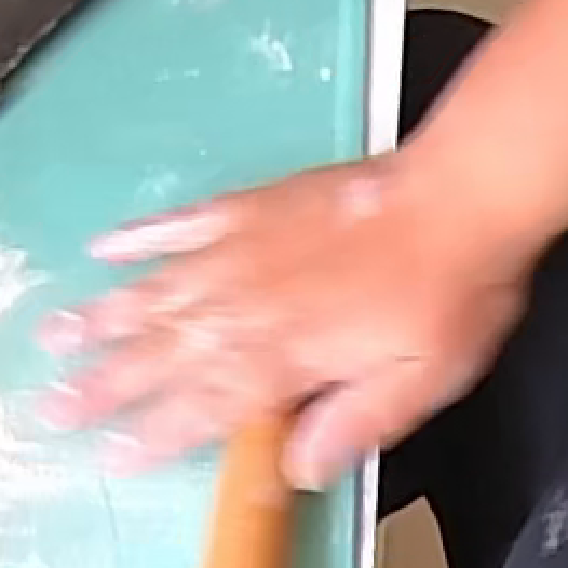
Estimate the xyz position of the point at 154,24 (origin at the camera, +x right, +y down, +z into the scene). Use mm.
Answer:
(-52, -103, 483)

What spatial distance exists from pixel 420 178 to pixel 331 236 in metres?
0.03

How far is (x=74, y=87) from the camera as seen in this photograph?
46.5cm

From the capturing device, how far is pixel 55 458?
391 mm

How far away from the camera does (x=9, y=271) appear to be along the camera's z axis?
42.7 centimetres

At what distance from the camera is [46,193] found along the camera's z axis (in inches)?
17.43

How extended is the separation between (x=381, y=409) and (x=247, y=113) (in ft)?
0.50

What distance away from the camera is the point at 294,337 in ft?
1.20

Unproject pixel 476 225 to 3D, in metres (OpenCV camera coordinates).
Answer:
(0.058, -0.018, 0.373)

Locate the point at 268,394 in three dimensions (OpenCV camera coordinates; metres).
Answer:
(-0.005, 0.033, 0.366)

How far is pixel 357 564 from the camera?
0.37 metres

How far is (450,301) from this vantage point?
369 mm

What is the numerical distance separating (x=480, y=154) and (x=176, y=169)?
0.407 feet

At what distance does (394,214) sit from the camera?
378 mm

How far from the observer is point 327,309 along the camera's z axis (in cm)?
36.9
